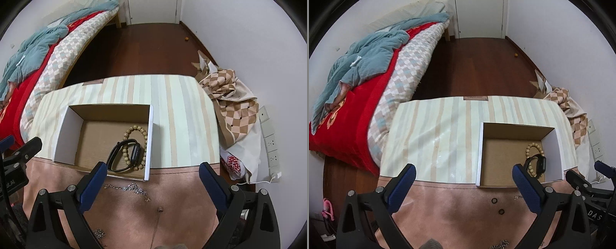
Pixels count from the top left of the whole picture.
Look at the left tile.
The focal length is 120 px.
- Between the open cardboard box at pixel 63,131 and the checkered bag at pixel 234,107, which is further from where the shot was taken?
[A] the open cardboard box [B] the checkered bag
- [B]
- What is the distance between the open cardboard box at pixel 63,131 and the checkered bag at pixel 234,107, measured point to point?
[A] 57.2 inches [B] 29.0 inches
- [B]
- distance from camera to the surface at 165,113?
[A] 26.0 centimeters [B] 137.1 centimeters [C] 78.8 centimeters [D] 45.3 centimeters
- [A]
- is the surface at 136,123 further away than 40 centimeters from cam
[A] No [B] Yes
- [A]
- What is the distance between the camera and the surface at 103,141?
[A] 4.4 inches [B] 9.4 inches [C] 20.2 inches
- [B]
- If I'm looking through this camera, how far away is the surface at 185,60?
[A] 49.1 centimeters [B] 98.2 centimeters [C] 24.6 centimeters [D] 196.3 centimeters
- [B]
